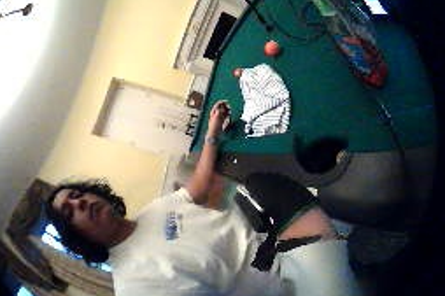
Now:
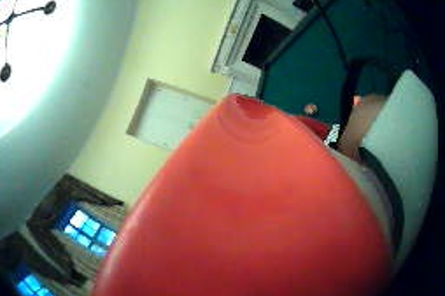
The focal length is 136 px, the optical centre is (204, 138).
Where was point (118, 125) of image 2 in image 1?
[84, 125]
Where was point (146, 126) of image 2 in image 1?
[112, 126]
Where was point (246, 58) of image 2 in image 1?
[206, 54]
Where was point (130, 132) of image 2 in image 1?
[95, 132]
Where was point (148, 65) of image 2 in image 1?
[112, 65]
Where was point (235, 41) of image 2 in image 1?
[196, 38]
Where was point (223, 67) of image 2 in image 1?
[185, 63]
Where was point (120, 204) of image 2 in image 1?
hidden
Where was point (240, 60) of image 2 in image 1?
[202, 56]
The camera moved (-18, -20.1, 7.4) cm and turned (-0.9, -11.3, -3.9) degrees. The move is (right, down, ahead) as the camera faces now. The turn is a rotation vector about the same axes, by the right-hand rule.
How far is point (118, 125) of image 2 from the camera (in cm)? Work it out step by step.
Match in image 1: (84, 125)
Lens distortion: too large to triangulate
Depth by eye: about 309.2 cm
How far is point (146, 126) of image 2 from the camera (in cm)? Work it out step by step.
Match in image 1: (112, 126)
Lens distortion: too large to triangulate
Depth by eye: about 332.7 cm
